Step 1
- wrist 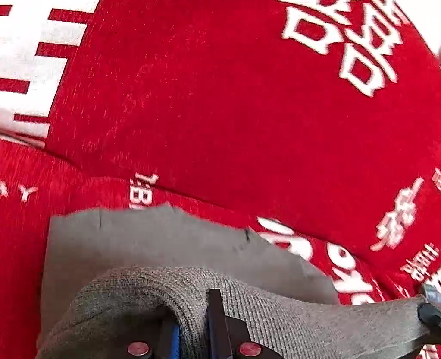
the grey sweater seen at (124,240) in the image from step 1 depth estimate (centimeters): 28.0
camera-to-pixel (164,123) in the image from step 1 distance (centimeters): 34.4
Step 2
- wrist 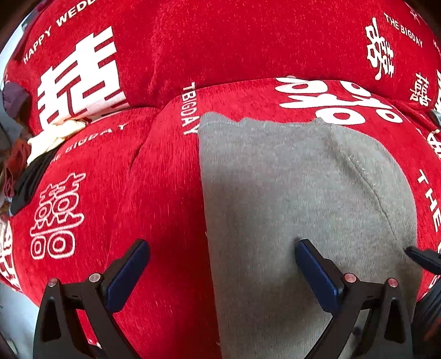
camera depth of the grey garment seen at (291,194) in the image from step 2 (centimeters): 12.6
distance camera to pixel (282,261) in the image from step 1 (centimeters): 39.3
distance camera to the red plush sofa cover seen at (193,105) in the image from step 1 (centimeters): 34.2
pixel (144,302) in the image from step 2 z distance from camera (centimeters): 13.3
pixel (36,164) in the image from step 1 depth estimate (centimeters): 30.7
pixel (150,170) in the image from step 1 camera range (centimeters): 38.2
